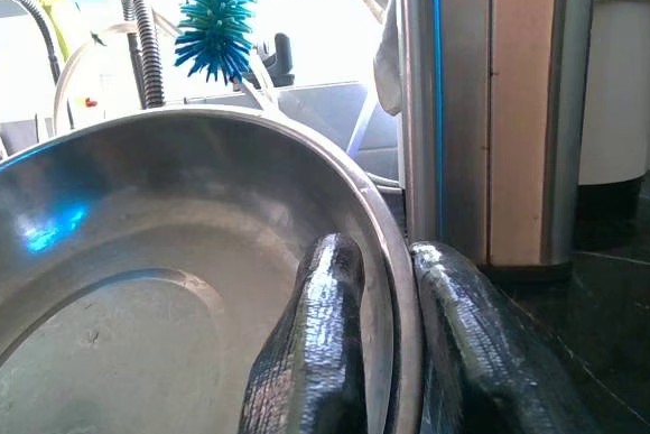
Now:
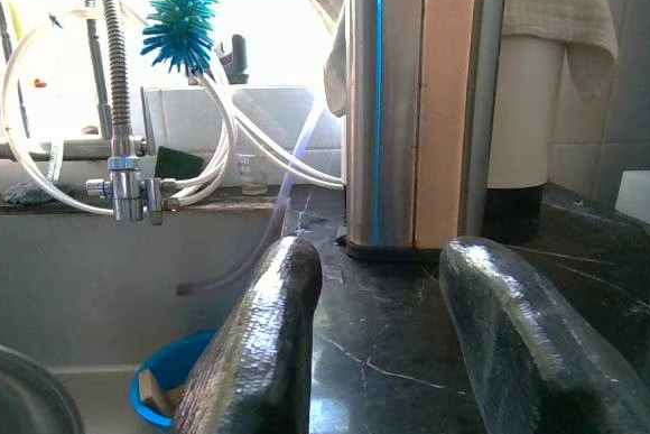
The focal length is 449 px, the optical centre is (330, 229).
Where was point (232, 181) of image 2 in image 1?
hidden
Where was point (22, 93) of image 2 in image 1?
[72, 113]
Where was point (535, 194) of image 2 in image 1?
[632, 188]
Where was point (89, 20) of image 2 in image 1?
[129, 35]
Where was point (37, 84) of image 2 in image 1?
[88, 103]
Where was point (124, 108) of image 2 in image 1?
hidden
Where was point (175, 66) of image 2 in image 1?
[212, 74]
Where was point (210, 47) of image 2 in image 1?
[247, 50]
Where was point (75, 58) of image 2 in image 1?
[119, 74]
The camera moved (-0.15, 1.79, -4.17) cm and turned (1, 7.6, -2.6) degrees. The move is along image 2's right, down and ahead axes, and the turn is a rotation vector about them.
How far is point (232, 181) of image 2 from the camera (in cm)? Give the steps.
Match in image 1: hidden, so can't triangulate
Depth by eye ~ 56.0 cm
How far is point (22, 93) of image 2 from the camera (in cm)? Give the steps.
Match in image 1: (72, 113)
Lens distortion: small
With the camera's turn undone = (72, 113) rotated by (-1, -7.6, 2.6) degrees = (-7, 97)
Disparity in x = -7 - 22 = -29 px
Pixels from centre = -7 - 330 = -337 px
Depth = (focal length * move right - pixels from centre * move ahead) / disparity = (449 * (-0.15) - (-337) * (-4.17)) / (-29) = (-67.35 - 1405.29) / (-29) = -1472.64 / (-29) = 50.8 cm
